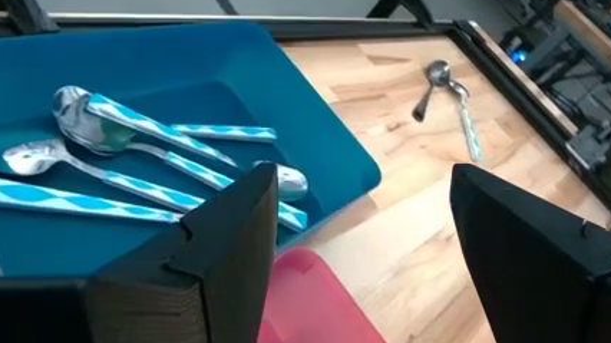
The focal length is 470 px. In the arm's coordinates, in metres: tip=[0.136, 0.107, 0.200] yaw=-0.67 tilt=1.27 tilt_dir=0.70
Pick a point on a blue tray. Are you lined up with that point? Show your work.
Blue tray: pixel (208, 75)
Spot straight below the gripper: below the picture
Offset right in the picture: about -0.007 m
Offset up in the picture: about 0.263 m
Picture right, in the arm's axes = (cos(yaw), sin(yaw)) = (cos(-0.67), sin(-0.67)) = (0.784, -0.621)
Picture up, in the arm's axes = (-sin(yaw), cos(yaw)) = (0.621, 0.784)
Move = offset right * picture right + offset up * picture up = -0.007 * (0.784, -0.621) + 0.263 * (0.621, 0.784) = (0.158, 0.211) m
New position = tip + move = (0.136, 0.107) + (0.158, 0.211) = (0.294, 0.318) m
Distance to move = sqrt(0.158^2 + 0.211^2) = 0.264 m
Lined up (within 0.02 m)? 0.264 >= 0.02, so no
